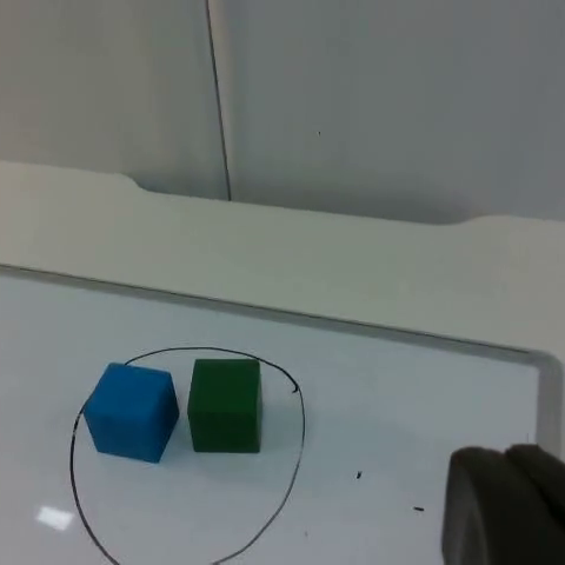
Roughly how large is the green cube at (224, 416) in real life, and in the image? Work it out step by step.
Real size ≈ 6.6 cm
Opposite edges: (224, 360), (224, 451)
Size in the image = 451 − 360 = 91 px
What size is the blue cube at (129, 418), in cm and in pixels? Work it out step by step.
Real size ≈ 6.6 cm
Opposite edges: (122, 456), (140, 367)
Size in the image = √((140 − 122)² + (456 − 367)²) = 91 px
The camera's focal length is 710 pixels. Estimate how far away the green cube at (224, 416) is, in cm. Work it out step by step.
Distance from the camera = focal length × real size ÷ size in the image = 710 × 6.6 ÷ 91 = 51.5 cm
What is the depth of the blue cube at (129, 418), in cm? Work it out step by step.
Distance from the camera = focal length × real size ÷ size in the image = 710 × 6.6 ÷ 91 = 51.5 cm
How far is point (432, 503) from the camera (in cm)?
48.2
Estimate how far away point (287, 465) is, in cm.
51.4
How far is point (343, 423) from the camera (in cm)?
54.0
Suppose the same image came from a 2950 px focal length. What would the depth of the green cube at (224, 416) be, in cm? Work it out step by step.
Distance from the camera = focal length × real size ÷ size in the image = 2950 × 6.6 ÷ 91 = 214.0 cm
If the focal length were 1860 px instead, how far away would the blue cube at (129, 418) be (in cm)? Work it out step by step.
Distance from the camera = focal length × real size ÷ size in the image = 1860 × 6.6 ÷ 91 = 134.9 cm
